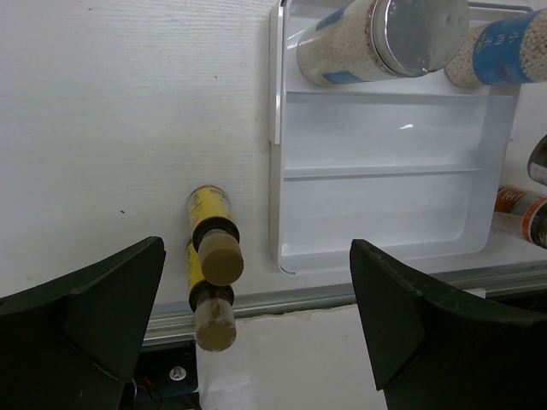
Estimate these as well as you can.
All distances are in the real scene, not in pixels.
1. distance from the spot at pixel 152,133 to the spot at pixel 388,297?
11.3 in
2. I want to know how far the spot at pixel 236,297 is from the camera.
15.7 in
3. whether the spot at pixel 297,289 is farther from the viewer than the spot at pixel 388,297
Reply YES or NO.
YES
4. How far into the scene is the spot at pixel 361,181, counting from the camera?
15.2 in
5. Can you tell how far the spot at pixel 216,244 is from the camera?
8.6 in
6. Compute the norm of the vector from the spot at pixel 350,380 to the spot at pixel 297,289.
6.8 in
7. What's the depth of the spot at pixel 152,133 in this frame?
12.8 in
